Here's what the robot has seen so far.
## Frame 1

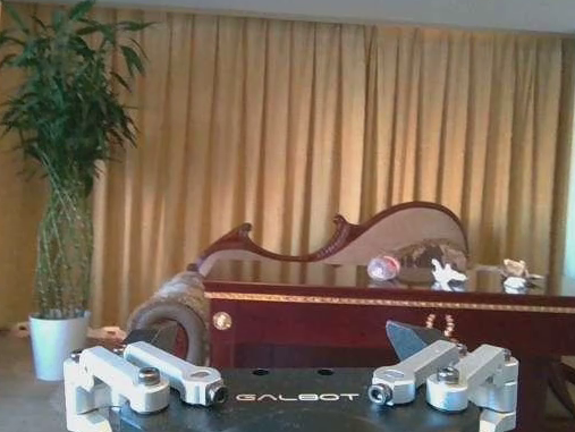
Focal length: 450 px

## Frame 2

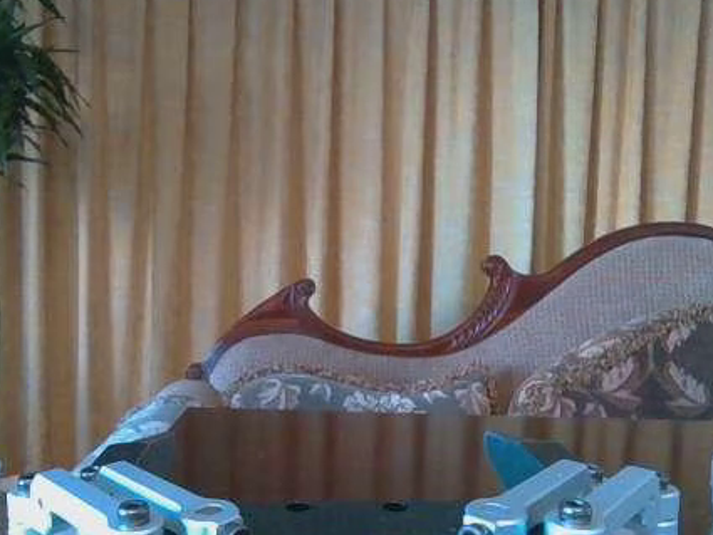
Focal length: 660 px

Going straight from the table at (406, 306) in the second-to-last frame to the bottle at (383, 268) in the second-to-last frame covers 0.4 ft.
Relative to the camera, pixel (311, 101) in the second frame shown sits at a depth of 8.0 ft.
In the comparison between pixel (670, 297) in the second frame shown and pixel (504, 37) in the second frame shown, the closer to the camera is pixel (670, 297) in the second frame shown.
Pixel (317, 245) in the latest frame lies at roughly 8.1 ft from the camera.
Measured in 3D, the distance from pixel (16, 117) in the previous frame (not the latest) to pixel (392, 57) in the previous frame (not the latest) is 8.3 ft.
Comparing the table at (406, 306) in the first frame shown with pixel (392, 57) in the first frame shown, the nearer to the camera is the table at (406, 306) in the first frame shown.
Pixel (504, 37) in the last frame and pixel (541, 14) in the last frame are 0.5 ft apart.
